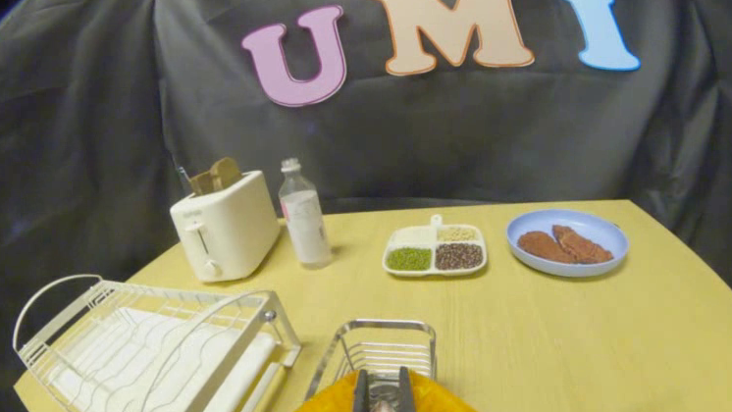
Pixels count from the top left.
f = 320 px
[INFO] range to the point at (202, 120): 88.0 cm
[INFO] the point at (315, 122) distance to camera: 80.8 cm
[INFO] lens-to-point at (311, 107) distance: 79.6 cm
[INFO] Distance (the point at (232, 80), the point at (203, 278)): 65.2 cm
[INFO] the point at (378, 273) depth value: 47.3 cm
